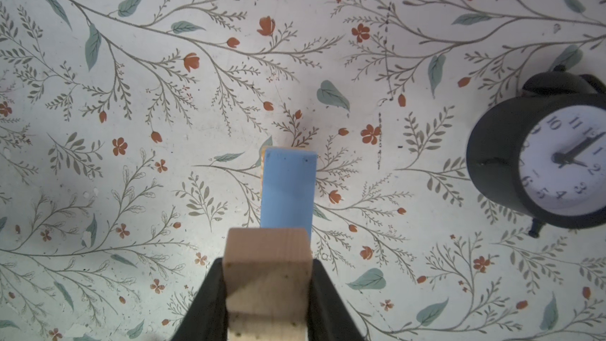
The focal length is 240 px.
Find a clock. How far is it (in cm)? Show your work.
Location: (539, 144)
Endpoints: (539, 74), (539, 230)
Apparent size = 230 - 74 = 156 px
True size ≈ 11.1 cm
Distance = focal length · true size / apparent size = 240 · 11.1 / 156 = 17.1 cm
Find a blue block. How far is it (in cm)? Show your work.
Location: (288, 181)
Endpoints: (261, 191), (313, 195)
Apparent size = √((313 - 261)² + (195 - 191)²) = 52 px
True size ≈ 2.7 cm
Distance = focal length · true size / apparent size = 240 · 2.7 / 52 = 12.5 cm
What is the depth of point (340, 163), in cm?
21.3
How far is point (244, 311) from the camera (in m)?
0.087
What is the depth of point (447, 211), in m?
0.207
